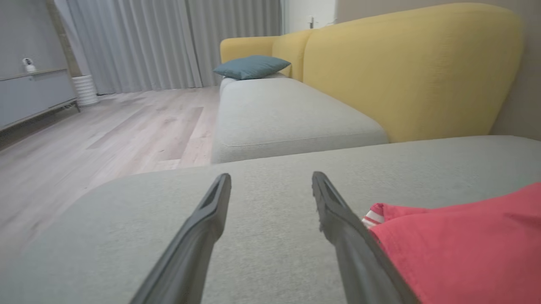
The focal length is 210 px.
**Question:** Which is farther from the spot the photo was taken from, the spot at (113, 33) or the spot at (482, 82)? Use a full sentence.
**Answer:** Depth comparison of the spot at (113, 33) and the spot at (482, 82): the farther is the spot at (113, 33).

**Question:** How much distance separates the camera from the spot at (236, 78)? (in feet) Use a full sentence.
**Answer:** The spot at (236, 78) appears at a camera distance of 5 feet.

**Question:** Are the camera and the spot at (189, 155) separated by more than 9 feet?
**Answer:** no

**Question:** nearer the camera? the spot at (347, 48) or the spot at (181, 110)
Use a full sentence.
**Answer:** Weighing the spot at (347, 48) against the spot at (181, 110) for camera distance, the nearer is the spot at (347, 48).

**Question:** The spot at (133, 41) — depth? (in feet) Use a full sentence.
**Answer:** In camera coordinates, the spot at (133, 41) has a depth of 10 feet.

**Question:** Based on this photo, what's the distance between the spot at (236, 78) and the spot at (482, 82)? (in feet) Use a full sentence.
**Answer:** The distance from the spot at (236, 78) to the spot at (482, 82) is 5 feet.

